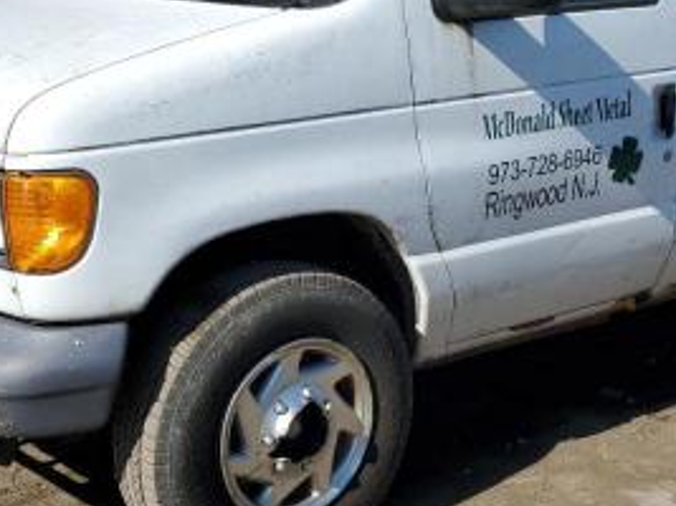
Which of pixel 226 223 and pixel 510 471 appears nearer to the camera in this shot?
pixel 226 223

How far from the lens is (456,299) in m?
3.78

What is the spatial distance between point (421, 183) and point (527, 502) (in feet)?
3.73

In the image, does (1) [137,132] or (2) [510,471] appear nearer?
(1) [137,132]

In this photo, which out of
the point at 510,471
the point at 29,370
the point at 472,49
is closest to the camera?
the point at 29,370

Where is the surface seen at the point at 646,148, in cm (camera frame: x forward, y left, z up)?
(409, -97, 33)

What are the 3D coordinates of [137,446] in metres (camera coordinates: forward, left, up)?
(3.39, 0.50, -0.49)

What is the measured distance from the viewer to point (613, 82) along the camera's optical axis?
396 cm

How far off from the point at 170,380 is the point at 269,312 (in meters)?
0.30

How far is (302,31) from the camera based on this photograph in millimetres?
3344

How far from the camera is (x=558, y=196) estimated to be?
3915 mm

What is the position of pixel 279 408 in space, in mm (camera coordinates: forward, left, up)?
(3526, 151, -410)

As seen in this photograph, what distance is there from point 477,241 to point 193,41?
3.40ft

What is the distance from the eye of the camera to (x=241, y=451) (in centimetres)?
351

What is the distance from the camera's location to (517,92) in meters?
3.75

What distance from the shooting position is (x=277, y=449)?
11.6 ft

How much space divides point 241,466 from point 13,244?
865 millimetres

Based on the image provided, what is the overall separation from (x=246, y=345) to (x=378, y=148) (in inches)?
24.8

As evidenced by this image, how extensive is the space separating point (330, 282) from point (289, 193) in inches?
11.5

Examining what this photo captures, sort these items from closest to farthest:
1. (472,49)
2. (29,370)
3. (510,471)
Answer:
(29,370), (472,49), (510,471)

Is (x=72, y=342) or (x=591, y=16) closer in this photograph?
(x=72, y=342)

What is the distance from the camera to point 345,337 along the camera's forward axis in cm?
355

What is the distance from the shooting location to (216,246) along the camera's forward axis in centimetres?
343
